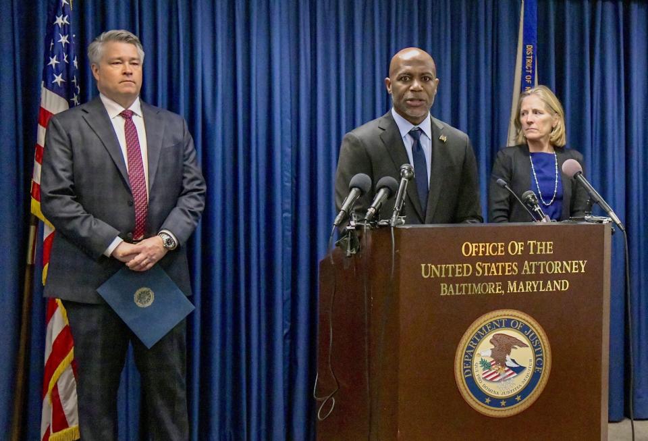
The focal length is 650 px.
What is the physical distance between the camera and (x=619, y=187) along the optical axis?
4059 millimetres

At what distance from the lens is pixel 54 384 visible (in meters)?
3.00

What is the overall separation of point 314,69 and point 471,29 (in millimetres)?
1010

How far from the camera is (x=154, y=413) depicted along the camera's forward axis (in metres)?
2.74

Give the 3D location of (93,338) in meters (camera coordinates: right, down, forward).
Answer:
(-0.92, 0.47, 2.59)

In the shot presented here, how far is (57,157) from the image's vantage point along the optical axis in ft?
8.51

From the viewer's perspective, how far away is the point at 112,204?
2.62 meters

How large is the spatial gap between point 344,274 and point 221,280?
1.55 metres

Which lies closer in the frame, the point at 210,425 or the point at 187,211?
the point at 187,211

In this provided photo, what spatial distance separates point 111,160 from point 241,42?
47.5 inches

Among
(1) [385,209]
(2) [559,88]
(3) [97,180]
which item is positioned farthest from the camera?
(2) [559,88]

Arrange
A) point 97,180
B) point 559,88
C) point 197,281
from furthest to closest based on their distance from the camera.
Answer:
point 559,88 → point 197,281 → point 97,180

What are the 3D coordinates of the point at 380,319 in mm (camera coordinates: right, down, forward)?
(154, 271, 1768)

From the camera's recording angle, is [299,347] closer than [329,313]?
No

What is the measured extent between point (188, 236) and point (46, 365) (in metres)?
1.00

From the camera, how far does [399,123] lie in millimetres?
2311

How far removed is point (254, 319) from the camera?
349 cm

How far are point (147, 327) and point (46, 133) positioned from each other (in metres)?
0.91

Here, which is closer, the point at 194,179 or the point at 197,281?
the point at 194,179

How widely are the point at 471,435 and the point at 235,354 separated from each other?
6.58 ft

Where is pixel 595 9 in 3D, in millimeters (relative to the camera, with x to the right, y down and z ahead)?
(1699, -1322, 4047)

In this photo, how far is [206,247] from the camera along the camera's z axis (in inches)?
137

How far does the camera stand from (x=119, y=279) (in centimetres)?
260
